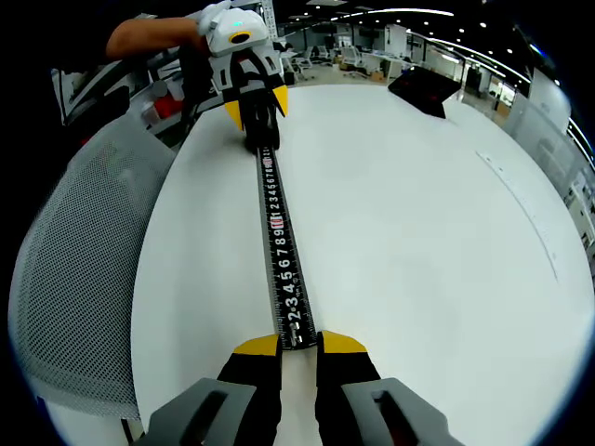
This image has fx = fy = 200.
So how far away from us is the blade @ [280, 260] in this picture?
Somewhere near 5.9 in.
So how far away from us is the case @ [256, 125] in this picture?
Somewhere near 9.2 in.
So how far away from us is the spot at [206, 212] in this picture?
Somewhere near 8.1 in.
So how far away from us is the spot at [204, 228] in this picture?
Somewhere near 7.6 in.
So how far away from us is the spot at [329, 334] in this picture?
Somewhere near 3.9 in.
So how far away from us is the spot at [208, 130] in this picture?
Somewhere near 14.0 in.
